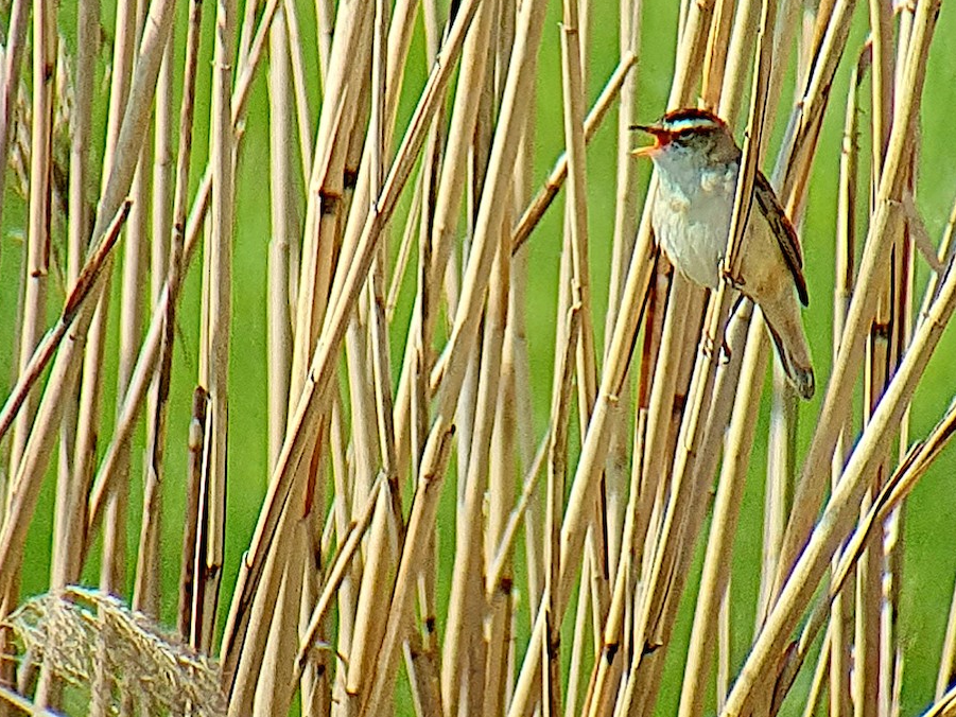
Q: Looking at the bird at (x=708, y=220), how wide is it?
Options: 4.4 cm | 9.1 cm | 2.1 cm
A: 4.4 cm
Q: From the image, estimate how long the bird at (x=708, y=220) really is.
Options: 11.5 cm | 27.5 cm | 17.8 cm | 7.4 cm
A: 11.5 cm
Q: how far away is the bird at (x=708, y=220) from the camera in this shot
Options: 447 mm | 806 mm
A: 806 mm
